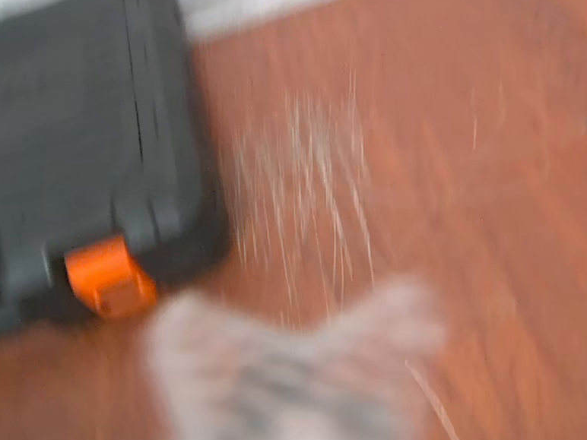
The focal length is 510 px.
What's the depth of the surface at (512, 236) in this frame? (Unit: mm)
323 millimetres.
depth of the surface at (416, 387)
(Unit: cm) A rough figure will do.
Depth: 29 centimetres.
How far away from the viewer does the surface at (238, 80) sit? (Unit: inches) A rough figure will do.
17 inches from the camera.
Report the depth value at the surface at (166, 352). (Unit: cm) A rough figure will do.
33 centimetres, roughly.
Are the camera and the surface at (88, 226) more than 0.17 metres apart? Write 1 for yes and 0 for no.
1
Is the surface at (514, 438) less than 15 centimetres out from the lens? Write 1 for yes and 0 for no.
0
